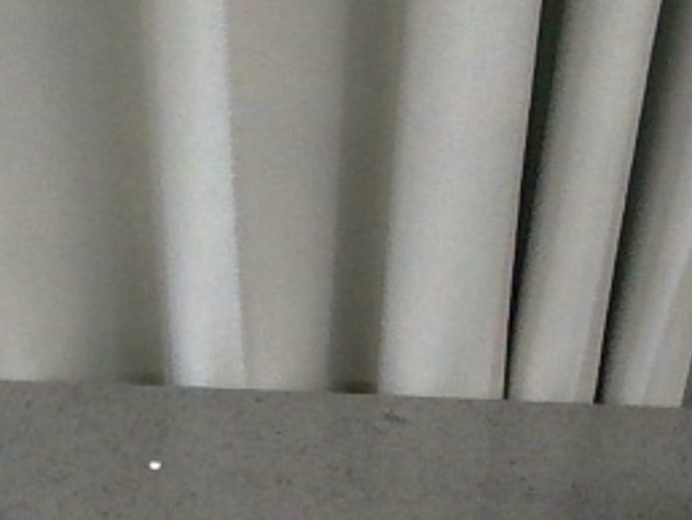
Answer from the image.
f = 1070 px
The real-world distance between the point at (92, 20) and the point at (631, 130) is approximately 0.296 meters.
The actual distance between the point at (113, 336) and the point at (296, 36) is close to 0.233 meters.
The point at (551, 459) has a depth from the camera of 0.604 meters.
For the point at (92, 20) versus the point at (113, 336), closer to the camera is the point at (92, 20).
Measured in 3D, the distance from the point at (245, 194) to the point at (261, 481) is 0.158 meters.
